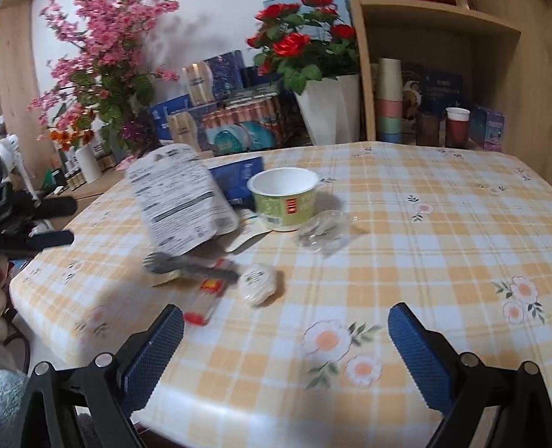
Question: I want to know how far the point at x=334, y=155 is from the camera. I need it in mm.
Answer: Somewhere near 511 millimetres.

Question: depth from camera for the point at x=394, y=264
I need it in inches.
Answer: Depth: 9.2 inches.

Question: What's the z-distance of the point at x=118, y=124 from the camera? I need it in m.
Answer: The camera is 0.955 metres from the point at x=118, y=124.

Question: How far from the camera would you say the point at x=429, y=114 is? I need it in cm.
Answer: 52.6 centimetres from the camera.

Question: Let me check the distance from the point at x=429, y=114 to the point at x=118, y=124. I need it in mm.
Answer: Around 1208 millimetres.

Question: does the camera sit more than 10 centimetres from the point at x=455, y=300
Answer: yes

